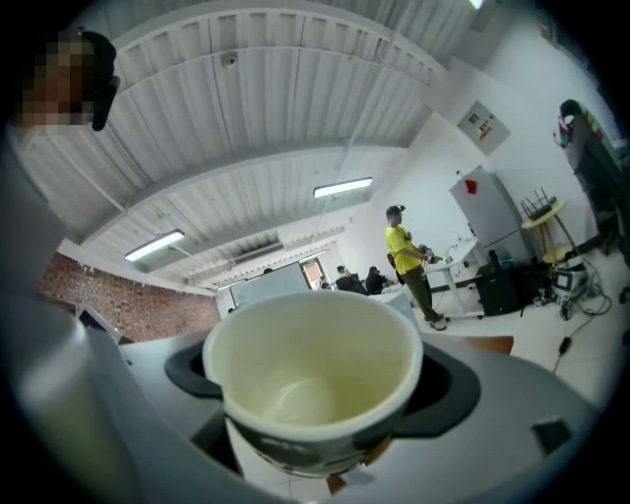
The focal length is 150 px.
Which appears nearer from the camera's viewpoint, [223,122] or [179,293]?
[223,122]

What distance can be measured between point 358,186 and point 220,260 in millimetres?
3916

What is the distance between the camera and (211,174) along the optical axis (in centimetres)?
139.2

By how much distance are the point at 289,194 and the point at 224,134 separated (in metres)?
1.56

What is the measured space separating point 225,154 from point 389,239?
228.7 centimetres

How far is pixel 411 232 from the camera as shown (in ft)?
9.34

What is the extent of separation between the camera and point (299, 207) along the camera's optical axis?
3.21 m

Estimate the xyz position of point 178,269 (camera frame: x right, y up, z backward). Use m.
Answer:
(-3.610, -0.515, -3.111)

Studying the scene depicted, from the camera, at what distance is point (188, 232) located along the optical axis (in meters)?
2.28

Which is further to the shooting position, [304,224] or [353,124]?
[304,224]

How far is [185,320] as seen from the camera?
303.8cm

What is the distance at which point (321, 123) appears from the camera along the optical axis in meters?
1.58

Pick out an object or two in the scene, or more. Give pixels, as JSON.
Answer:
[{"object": "cup", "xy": [313, 374]}]

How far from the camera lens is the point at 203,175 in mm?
1348

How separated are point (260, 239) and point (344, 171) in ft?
8.51

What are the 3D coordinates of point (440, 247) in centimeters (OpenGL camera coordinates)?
(236.0, 4.3, -230.6)

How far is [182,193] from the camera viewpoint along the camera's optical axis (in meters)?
1.57

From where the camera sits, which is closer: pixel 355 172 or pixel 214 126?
pixel 214 126
